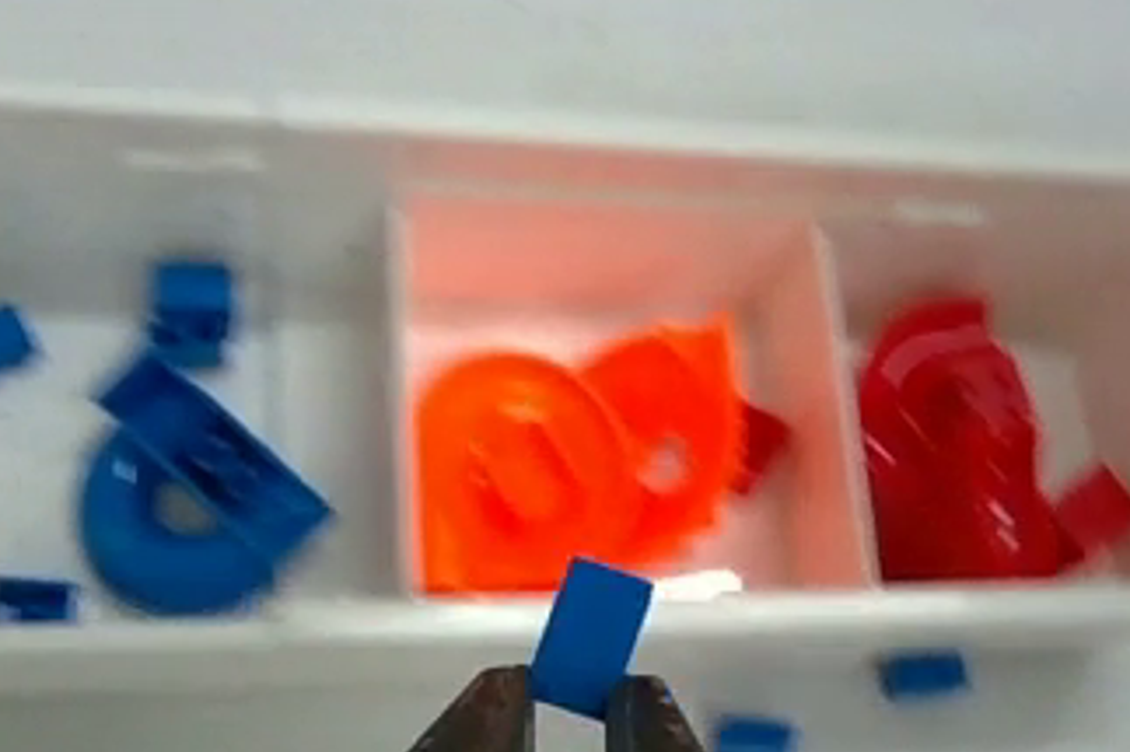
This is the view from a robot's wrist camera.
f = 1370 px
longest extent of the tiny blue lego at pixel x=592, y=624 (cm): 1.7
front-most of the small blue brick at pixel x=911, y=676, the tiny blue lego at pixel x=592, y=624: tiny blue lego
